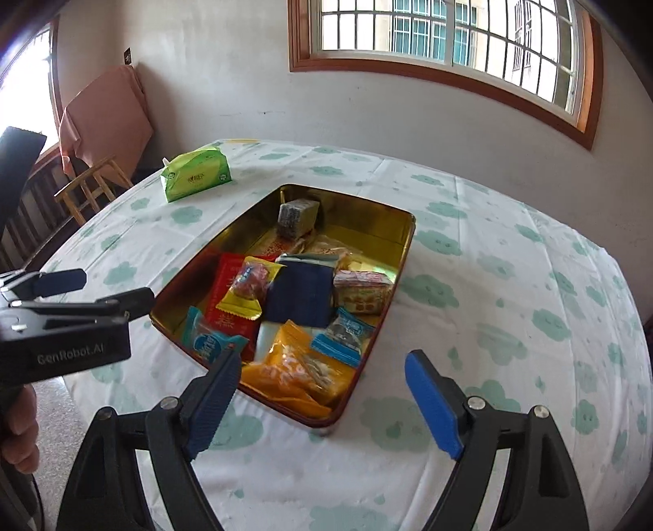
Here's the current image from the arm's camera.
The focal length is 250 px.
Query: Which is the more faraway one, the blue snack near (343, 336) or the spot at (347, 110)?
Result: the spot at (347, 110)
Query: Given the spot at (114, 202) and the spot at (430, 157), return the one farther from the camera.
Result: the spot at (430, 157)
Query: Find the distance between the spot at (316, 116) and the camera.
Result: ~109.3 cm
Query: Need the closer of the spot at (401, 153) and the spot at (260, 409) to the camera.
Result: the spot at (260, 409)
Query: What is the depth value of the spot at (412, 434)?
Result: ~15.5 cm
